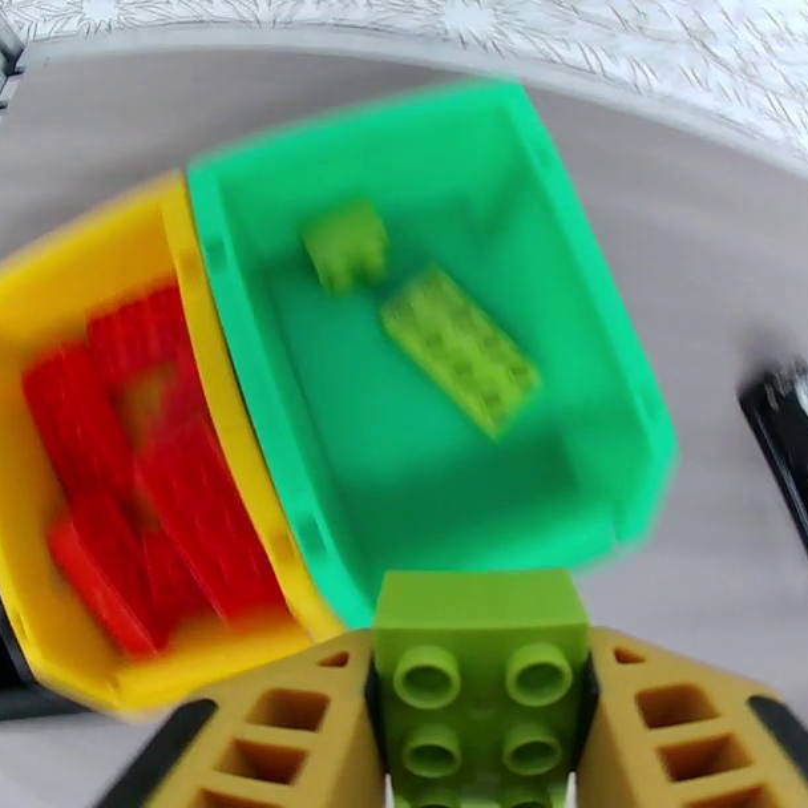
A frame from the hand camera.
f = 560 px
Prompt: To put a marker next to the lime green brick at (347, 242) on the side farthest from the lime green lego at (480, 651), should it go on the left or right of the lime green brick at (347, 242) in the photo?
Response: left

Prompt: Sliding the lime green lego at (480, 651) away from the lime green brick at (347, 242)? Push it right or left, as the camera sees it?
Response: right

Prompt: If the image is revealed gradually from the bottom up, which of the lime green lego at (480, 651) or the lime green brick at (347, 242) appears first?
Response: the lime green lego

